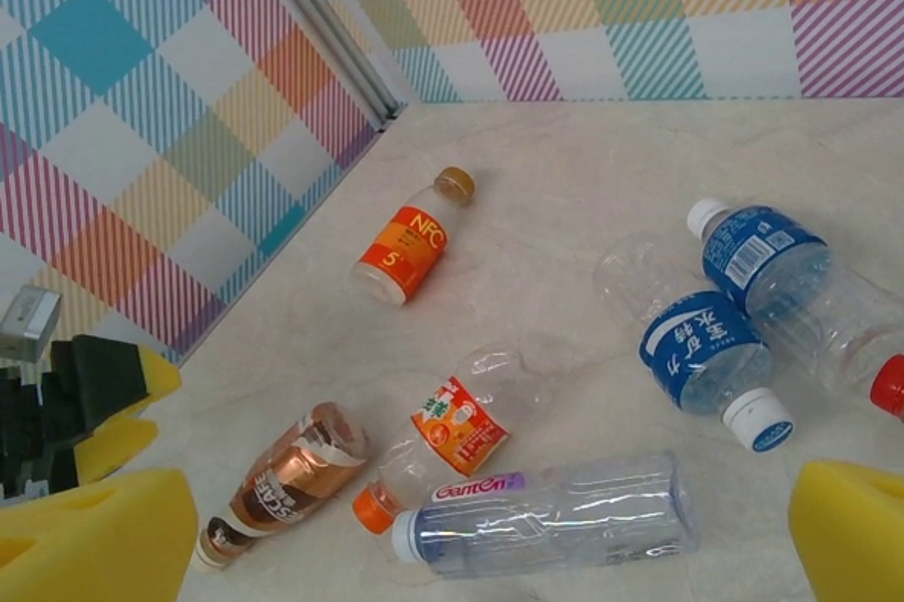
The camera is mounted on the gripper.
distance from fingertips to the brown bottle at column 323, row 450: 36.8cm.
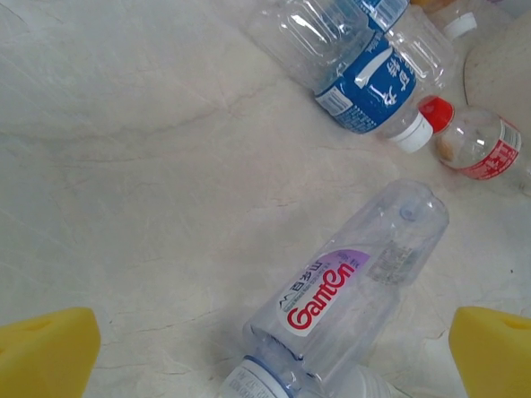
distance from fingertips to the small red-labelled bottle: 29.0cm.
